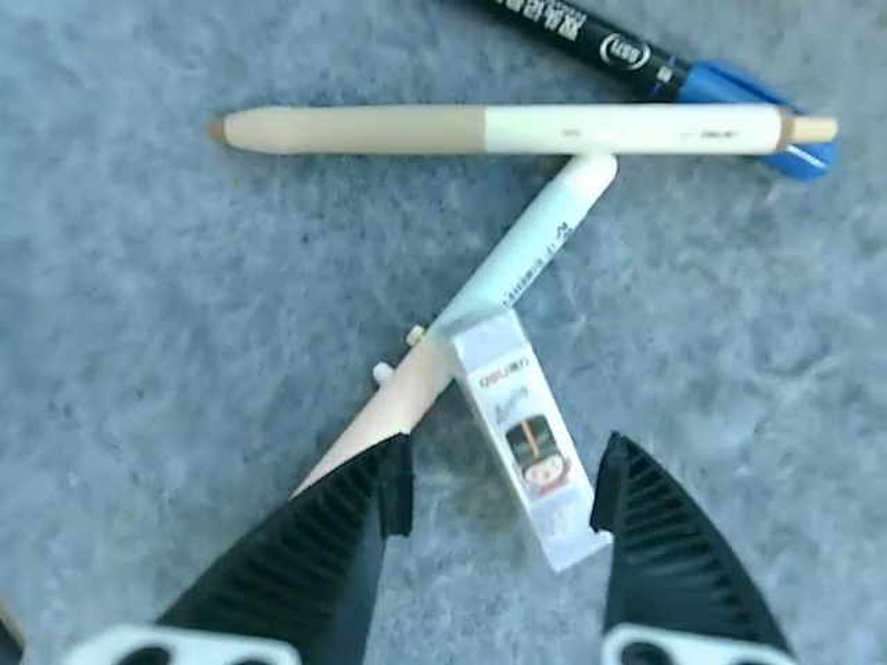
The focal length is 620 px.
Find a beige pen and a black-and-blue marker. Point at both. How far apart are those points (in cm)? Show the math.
Beige pen: pixel (499, 129), depth: about 14.4 cm
Black-and-blue marker: pixel (665, 56), depth: about 14.8 cm
Difference in the image plane: about 4.4 cm
Depth difference = 14.8 - 14.4 = 0.4 cm
Distance = sqrt(difference in the image plane^2 + depth difference^2) = sqrt(4.4^2 + 0.4^2) = 4.4 cm
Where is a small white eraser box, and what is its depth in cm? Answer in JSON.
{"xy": [534, 457], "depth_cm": 14.0}
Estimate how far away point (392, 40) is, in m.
0.159
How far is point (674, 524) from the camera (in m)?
0.101
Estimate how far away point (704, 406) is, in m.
0.158
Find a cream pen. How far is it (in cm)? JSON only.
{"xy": [478, 298], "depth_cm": 14.7}
